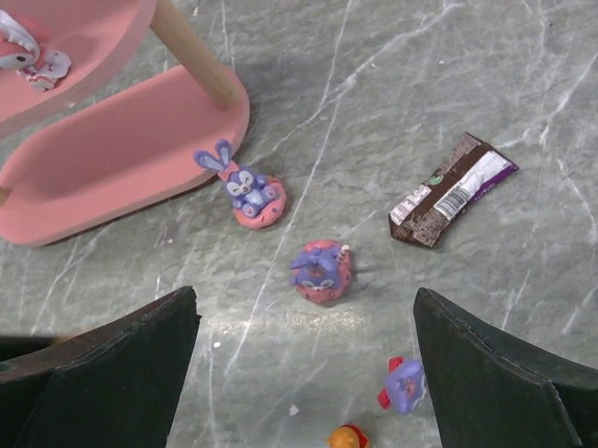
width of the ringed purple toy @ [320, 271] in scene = 2.3 in
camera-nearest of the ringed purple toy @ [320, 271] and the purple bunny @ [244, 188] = the ringed purple toy
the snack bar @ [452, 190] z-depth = 14.8 in
